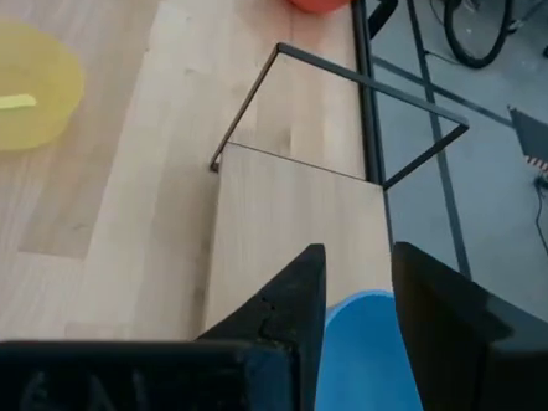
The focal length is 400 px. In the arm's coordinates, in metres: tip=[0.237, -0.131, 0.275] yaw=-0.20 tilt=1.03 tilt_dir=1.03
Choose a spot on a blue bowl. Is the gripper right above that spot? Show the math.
Blue bowl: at (361, 335)
Spot straight below the gripper: (154, 384)
Error right in the image: about 0.111 m
Error up in the image: about 0.025 m
Image right, in the arm's axes = (cos(yaw), sin(yaw)) = (cos(-0.20), sin(-0.20)) = (0.980, -0.199)
Image up, in the arm's axes = (-sin(yaw), cos(yaw)) = (0.199, 0.980)
Move = error right * image right + error up * image up = 0.111 * (0.980, -0.199) + 0.025 * (0.199, 0.980) = (0.114, 0.002) m
Target = tip + move = (0.237, -0.131) + (0.114, 0.002) = (0.351, -0.129) m
Distance to move = sqrt(0.114^2 + 0.002^2) = 0.114 m
Lined up (within 0.02 m)? 0.114 >= 0.02, so no
